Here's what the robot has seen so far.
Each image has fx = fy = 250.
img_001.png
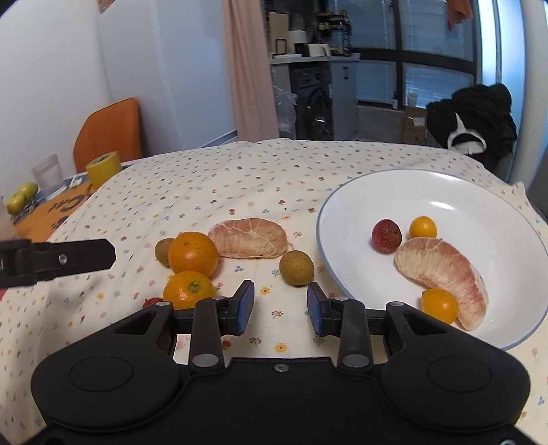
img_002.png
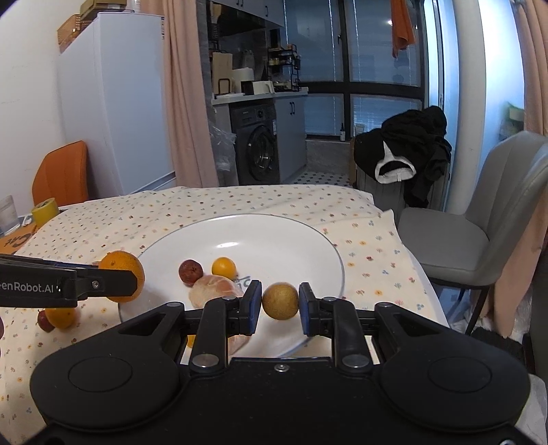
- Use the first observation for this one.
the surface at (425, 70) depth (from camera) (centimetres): 185.3
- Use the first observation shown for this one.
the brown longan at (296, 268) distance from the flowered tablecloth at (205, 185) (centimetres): 20.1
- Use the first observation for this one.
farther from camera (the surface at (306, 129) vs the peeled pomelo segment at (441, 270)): surface at (306, 129)
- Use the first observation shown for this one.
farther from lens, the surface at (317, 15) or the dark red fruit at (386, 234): surface at (317, 15)
